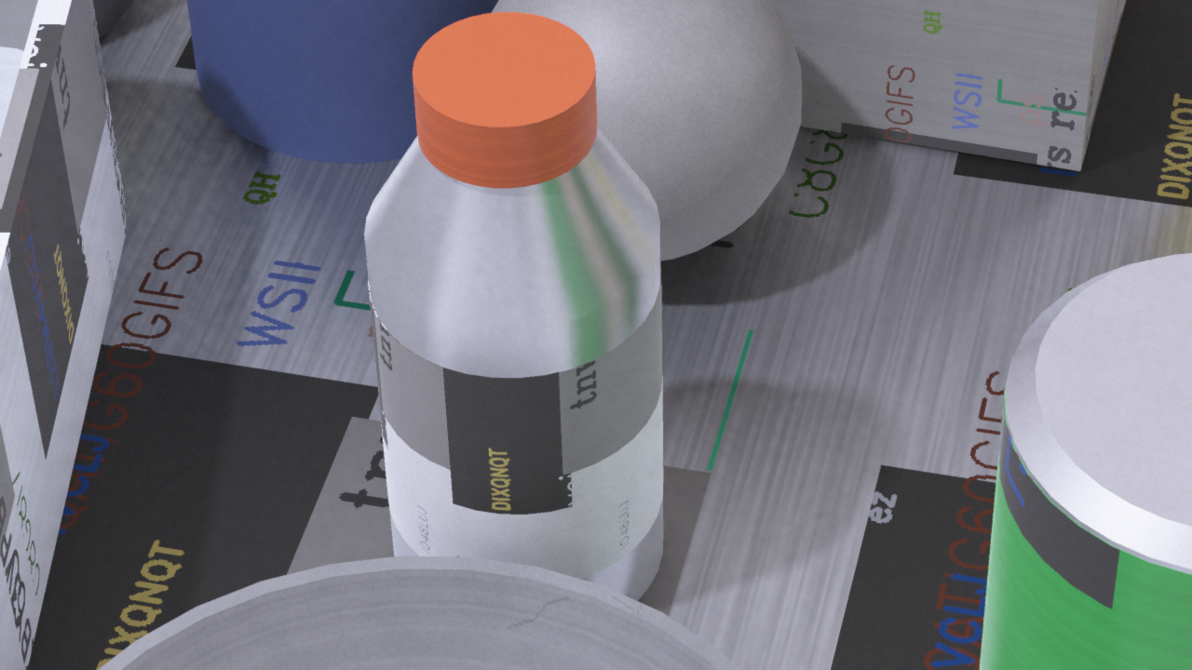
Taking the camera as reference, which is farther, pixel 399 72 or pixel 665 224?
pixel 399 72

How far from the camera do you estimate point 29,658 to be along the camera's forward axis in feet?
1.972

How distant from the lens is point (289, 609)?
22.48 inches

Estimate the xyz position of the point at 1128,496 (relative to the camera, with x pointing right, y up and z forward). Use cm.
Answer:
(7.4, -2.2, 45.7)

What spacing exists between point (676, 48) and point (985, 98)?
0.283 feet

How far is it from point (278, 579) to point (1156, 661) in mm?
170

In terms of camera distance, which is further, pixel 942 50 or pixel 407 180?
pixel 942 50

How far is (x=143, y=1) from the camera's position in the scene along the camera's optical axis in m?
0.743

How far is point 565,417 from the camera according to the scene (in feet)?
1.848

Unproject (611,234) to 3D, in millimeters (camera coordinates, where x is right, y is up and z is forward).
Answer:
(3, 17, 551)

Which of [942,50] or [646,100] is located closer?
[646,100]

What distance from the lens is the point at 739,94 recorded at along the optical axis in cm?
63.5

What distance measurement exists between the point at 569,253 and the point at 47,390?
0.395 ft

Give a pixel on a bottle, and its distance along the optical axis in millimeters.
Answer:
(519, 315), 546 millimeters

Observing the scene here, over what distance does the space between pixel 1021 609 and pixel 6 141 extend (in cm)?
21.7

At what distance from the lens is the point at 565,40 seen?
0.546m

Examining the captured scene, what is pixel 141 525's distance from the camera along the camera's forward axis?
24.61 inches

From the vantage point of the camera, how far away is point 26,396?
59.5 centimetres
